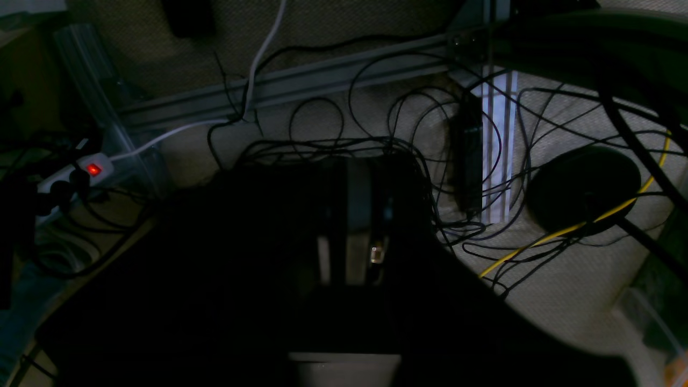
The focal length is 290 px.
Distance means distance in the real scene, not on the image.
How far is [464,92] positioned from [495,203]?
25.5 cm

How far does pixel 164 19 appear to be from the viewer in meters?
0.598

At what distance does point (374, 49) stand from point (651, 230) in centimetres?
82.0

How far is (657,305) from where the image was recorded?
707mm

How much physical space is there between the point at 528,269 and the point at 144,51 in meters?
1.071

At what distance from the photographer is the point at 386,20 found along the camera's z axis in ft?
1.821

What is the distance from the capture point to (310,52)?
1.948ft

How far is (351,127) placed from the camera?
2.182 ft

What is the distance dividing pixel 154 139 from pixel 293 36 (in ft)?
1.292

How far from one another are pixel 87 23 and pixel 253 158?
0.440m

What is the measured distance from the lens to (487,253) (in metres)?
0.761

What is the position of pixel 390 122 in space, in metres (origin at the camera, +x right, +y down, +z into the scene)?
(0.091, -0.164, 0.651)

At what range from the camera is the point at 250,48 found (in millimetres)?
601

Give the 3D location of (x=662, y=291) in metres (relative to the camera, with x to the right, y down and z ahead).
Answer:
(0.768, 0.234, 0.701)

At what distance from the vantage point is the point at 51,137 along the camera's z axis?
65.6 centimetres

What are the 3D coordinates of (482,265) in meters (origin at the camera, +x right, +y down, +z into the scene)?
(0.355, 0.184, 0.779)

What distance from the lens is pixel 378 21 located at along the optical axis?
557 mm

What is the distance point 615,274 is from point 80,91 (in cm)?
136.1
